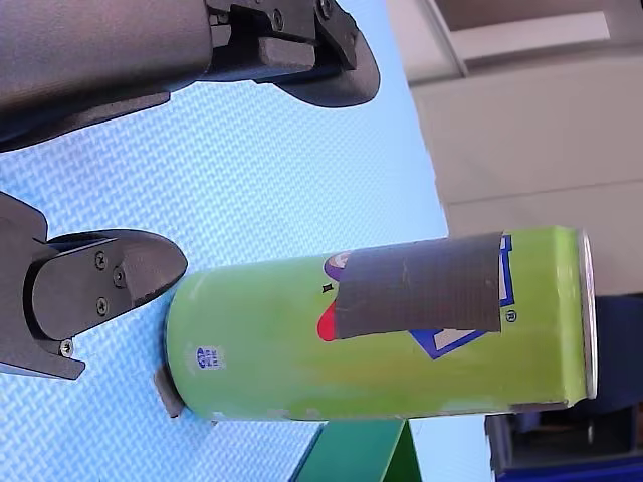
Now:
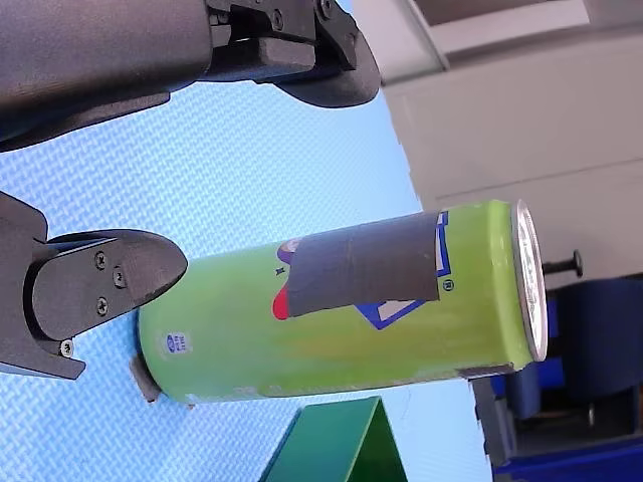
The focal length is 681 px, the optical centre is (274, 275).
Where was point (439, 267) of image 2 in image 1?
[502, 296]
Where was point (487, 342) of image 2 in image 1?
[546, 379]
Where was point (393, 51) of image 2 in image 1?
[413, 54]
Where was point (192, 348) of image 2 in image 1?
[225, 365]
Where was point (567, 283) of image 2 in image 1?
hidden
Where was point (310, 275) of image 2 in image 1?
[362, 295]
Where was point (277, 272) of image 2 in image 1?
[324, 289]
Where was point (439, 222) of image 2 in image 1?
[502, 247]
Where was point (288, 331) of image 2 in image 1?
[334, 354]
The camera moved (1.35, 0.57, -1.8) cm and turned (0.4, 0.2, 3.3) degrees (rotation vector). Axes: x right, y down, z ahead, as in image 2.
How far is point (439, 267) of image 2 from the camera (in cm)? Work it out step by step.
Same point in image 1: (502, 296)
Lens distortion: too large to triangulate
Depth ≈ 19.3 cm
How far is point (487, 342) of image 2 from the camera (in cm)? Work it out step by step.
Same point in image 1: (546, 379)
Lens distortion: too large to triangulate
Depth ≈ 18.9 cm
